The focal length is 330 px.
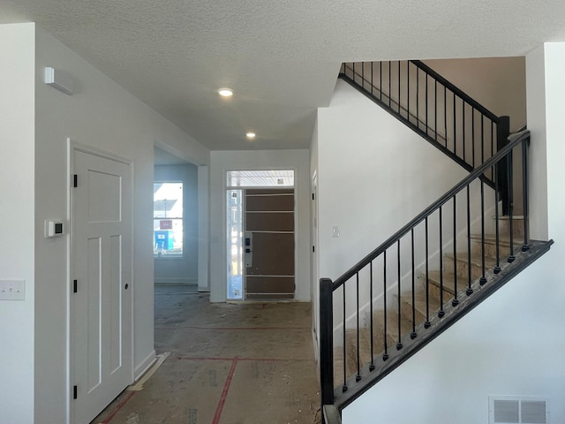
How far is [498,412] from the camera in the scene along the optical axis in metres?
2.15

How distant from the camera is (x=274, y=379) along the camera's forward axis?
305cm

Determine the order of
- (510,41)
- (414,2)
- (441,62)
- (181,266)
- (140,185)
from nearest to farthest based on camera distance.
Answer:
1. (414,2)
2. (510,41)
3. (140,185)
4. (441,62)
5. (181,266)

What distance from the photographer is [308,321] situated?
4633 mm

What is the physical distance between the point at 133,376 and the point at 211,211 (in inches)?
124

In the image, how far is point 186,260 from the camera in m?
7.27

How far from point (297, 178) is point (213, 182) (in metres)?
1.48

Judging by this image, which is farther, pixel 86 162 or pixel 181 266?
pixel 181 266

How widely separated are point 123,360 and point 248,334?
1.66 meters

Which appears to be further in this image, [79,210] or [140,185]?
[140,185]

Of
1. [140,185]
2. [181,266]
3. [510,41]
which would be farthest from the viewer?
[181,266]

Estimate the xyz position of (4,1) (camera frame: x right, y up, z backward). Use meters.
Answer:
(-1.43, 1.09, -1.69)

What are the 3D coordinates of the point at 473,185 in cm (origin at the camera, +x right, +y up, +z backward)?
(194, 27, -331)

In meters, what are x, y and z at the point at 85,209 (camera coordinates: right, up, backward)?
(-1.41, 0.02, -2.34)

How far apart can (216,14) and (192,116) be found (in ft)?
6.44

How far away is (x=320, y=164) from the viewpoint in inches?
133

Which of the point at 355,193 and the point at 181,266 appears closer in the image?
the point at 355,193

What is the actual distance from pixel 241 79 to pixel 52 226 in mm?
1710

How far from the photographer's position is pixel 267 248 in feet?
19.0

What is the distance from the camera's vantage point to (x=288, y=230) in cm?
578

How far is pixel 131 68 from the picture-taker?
243cm

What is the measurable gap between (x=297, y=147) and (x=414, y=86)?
2.22m

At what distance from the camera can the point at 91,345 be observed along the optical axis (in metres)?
2.40
